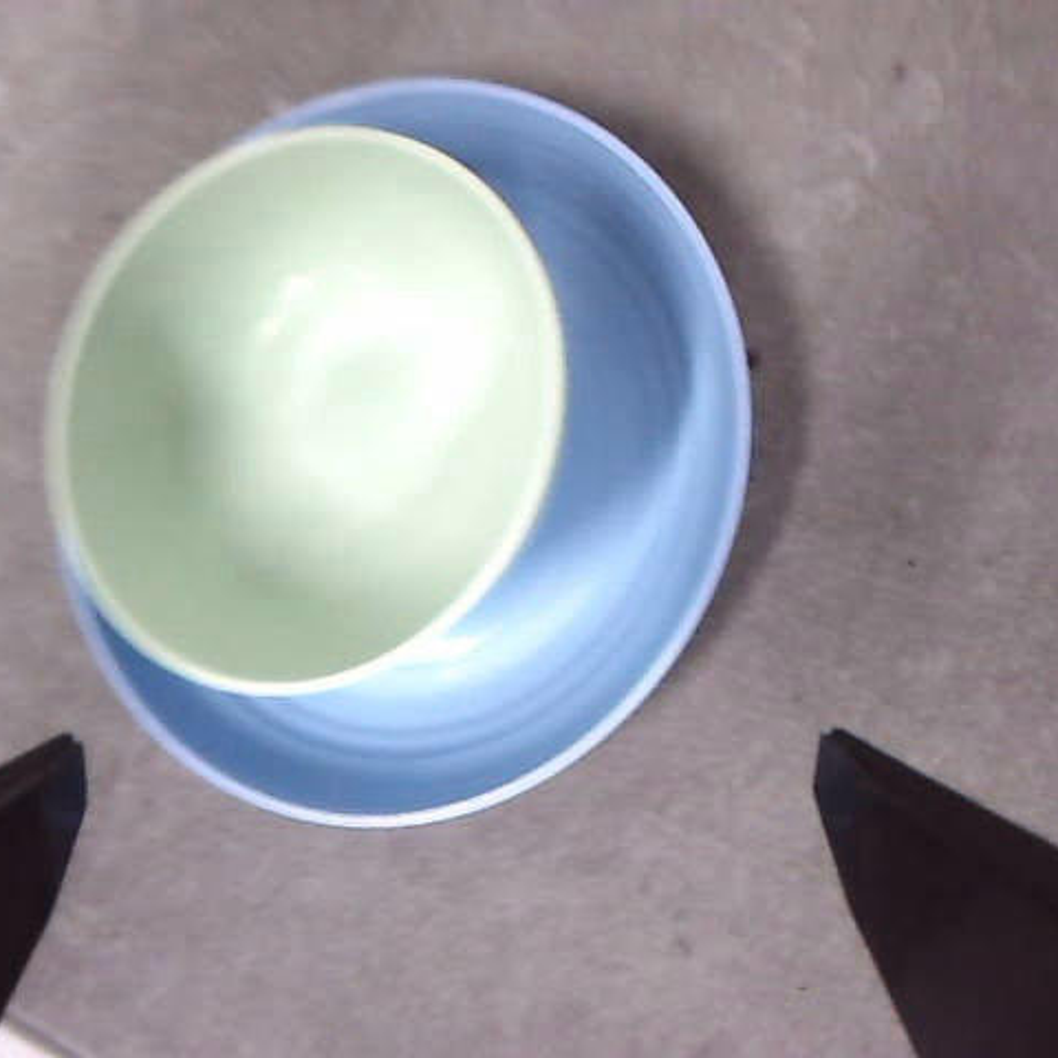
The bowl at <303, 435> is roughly 14 cm across.
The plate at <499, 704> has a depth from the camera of 27 cm.
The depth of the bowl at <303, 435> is 30 cm.
